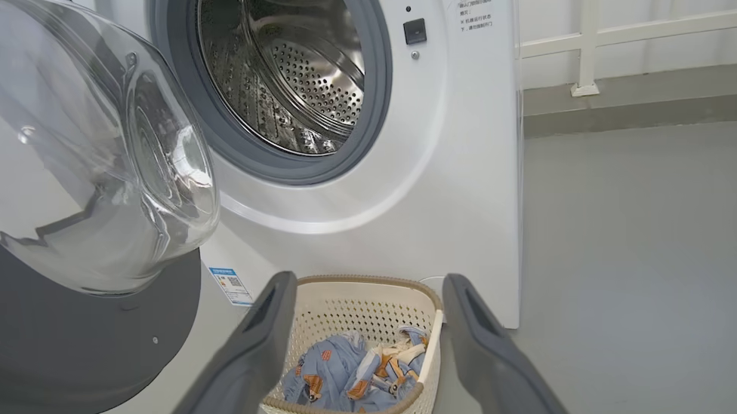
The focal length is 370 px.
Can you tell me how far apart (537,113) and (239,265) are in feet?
3.004

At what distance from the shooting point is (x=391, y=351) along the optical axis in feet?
1.711

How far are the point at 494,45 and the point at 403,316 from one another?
394 mm

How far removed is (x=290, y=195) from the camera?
574 millimetres

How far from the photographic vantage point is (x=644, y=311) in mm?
565

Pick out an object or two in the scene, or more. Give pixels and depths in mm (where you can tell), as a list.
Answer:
- blue label (230, 285): 745 mm
- glass bowl (57, 141)

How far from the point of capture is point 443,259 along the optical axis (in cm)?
52.9

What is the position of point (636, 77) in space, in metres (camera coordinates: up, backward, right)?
(0.387, -1.130, 0.797)

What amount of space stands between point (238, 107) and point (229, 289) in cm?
38.0

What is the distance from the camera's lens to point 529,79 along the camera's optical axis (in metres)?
1.158

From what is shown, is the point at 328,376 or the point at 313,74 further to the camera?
the point at 313,74

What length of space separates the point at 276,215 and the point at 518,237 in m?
0.362

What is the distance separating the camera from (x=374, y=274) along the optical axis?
0.593m

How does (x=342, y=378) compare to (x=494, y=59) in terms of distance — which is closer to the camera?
(x=494, y=59)

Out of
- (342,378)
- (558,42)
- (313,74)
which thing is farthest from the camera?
(558,42)

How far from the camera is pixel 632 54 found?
3.589 feet

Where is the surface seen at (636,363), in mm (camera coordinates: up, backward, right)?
(-212, -499, 363)

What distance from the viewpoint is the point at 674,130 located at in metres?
1.006
